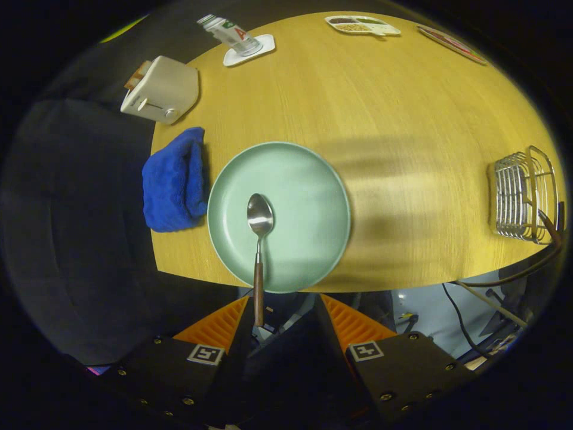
Comparing the spot at (357, 184) with the spot at (218, 127), the nearer to the camera is the spot at (357, 184).
Relative to the camera, the spot at (215, 100) sits at a depth of 33.2 cm.
Depth comparison of the spot at (231, 242) and the spot at (396, 200): the farther is the spot at (231, 242).
